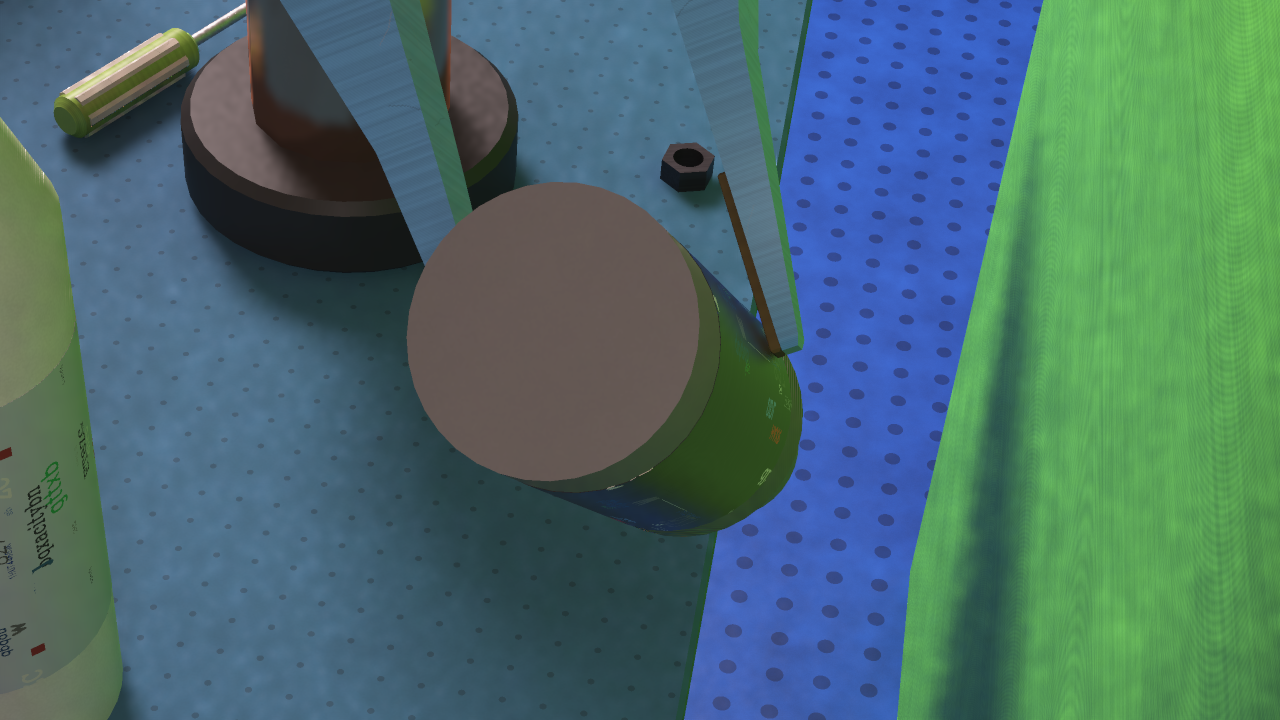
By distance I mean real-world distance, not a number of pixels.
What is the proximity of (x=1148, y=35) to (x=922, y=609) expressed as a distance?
27.45 inches

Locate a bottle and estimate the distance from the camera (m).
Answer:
[601,363], 0.324 m

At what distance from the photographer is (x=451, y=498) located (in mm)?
764

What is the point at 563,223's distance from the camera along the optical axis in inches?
12.96

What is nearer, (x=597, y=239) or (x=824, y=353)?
(x=597, y=239)

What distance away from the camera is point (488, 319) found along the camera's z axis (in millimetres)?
329

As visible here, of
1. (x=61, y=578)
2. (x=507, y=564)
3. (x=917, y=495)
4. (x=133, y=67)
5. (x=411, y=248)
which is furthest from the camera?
(x=917, y=495)

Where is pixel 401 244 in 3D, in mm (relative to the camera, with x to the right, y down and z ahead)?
(-91, -44, 838)

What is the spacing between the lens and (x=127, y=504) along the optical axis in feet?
2.463

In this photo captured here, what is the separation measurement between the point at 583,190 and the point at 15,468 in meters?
0.306

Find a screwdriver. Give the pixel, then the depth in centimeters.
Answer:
(134, 78), 90.1 centimeters

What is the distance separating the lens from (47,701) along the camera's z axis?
651mm

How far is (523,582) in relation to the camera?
738 mm

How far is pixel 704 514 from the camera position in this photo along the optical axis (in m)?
0.386

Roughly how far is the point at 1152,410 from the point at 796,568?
954mm

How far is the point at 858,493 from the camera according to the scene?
1.699m

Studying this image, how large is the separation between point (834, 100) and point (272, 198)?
130.6 centimetres

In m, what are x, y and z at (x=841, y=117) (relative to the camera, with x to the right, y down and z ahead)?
(0.188, -0.226, 2.058)

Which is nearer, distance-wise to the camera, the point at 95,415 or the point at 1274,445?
the point at 1274,445
